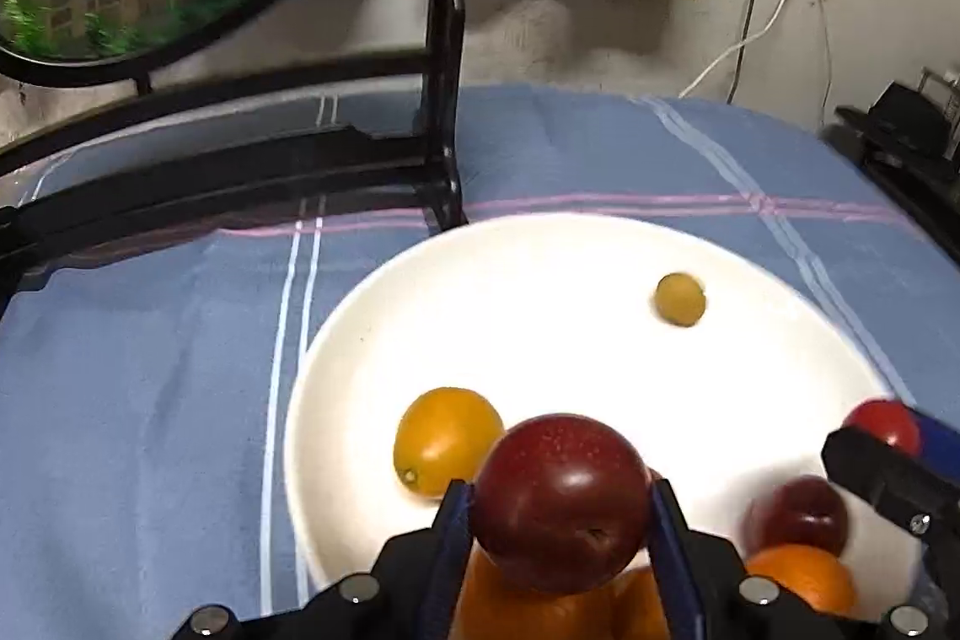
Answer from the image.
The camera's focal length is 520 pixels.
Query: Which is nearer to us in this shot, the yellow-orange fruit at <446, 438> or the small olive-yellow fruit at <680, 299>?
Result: the yellow-orange fruit
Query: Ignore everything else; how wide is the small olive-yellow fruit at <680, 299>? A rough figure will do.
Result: 3cm
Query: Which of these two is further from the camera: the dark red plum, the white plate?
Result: the white plate
